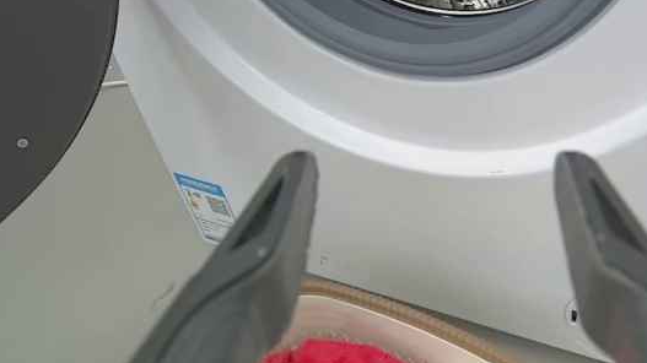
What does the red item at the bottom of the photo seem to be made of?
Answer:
It seems to be made of fabric.
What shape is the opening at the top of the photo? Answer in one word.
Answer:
Round
From this vantage point, how far off is the door @ <47, 70>? Report lengths in cm.
Answer:
47
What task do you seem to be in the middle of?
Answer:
Loading or unloading laundry
What distance is the surface at <176, 141> from the camera at? Report lengths in cm.
Answer:
66
How far is the door @ <47, 70> to the surface at <332, 350>? Report lengths in cm.
Answer:
30
